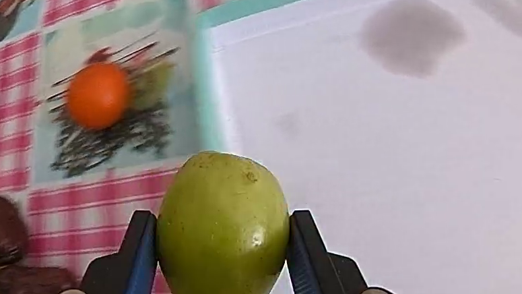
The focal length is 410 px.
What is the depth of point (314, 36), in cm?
22.5
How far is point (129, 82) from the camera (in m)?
0.253
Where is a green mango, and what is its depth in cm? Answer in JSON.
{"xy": [223, 247], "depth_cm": 9.8}
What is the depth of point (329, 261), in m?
0.087
